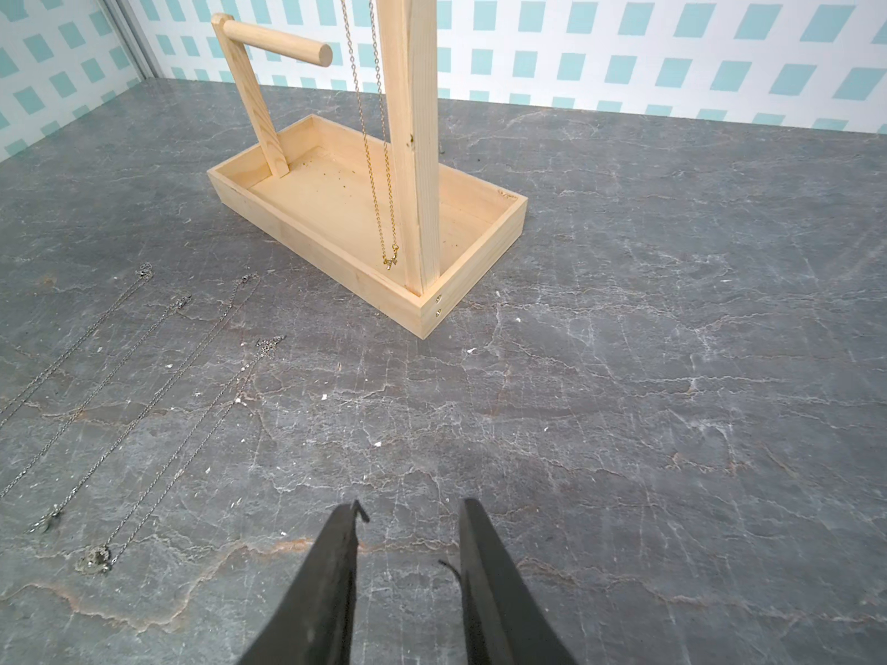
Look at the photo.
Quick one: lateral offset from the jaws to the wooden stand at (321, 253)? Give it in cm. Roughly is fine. left: 8 centimeters
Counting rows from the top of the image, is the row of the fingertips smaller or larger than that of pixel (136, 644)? smaller
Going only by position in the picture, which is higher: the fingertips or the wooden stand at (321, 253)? the wooden stand at (321, 253)
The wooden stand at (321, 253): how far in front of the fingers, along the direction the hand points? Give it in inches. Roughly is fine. 10 inches
